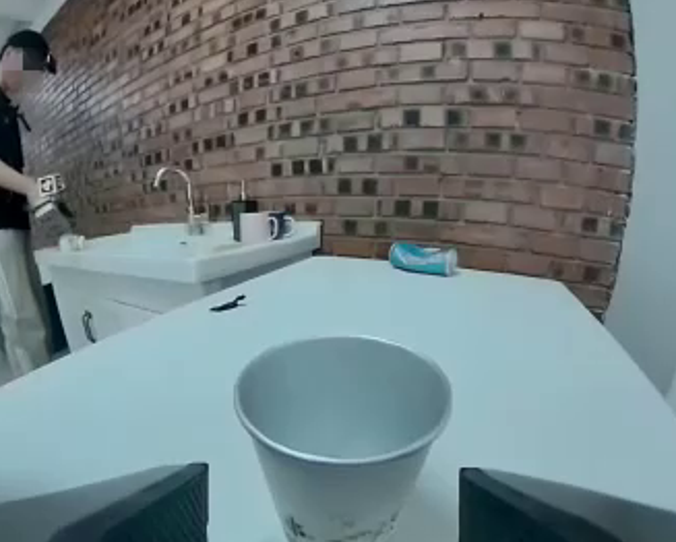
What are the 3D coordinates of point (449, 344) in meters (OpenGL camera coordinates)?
(0.120, -0.076, -0.316)

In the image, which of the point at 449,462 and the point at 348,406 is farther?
the point at 449,462

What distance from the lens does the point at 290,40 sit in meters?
0.889

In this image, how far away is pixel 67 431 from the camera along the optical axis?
16.3 cm

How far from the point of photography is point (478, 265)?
31.65 inches

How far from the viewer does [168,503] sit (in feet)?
0.180

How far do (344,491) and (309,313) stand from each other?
0.336 meters

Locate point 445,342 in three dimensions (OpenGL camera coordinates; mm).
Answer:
(116, -74, -319)

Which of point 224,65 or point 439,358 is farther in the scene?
point 224,65

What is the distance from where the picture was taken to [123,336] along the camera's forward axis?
32.5 centimetres

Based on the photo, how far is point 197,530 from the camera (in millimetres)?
64

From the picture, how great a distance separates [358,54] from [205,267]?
72.7 centimetres

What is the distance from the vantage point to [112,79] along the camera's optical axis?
1.291 meters

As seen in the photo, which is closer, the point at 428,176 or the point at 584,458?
the point at 584,458

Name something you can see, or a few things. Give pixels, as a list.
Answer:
- cup [344,441]

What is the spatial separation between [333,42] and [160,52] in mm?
833

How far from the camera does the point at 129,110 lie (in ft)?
4.143

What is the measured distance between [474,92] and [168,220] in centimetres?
122.5
